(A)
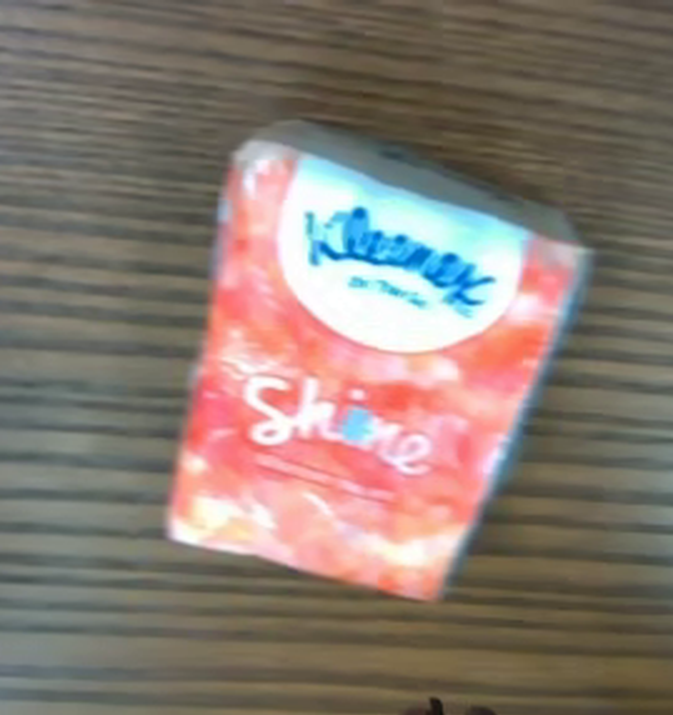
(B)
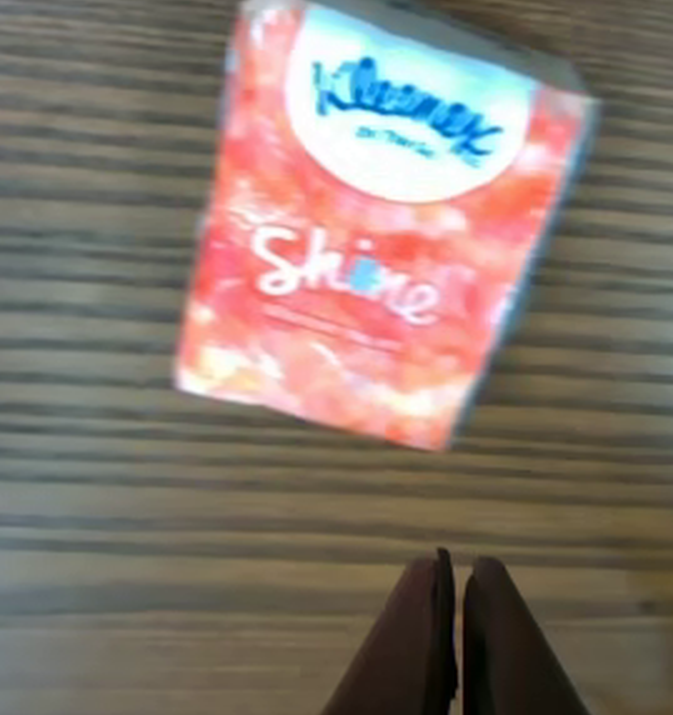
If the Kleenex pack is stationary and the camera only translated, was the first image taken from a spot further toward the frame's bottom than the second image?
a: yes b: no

b: no

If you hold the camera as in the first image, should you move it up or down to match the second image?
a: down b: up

a: down

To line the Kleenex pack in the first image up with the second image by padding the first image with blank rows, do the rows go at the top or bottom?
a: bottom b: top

a: bottom

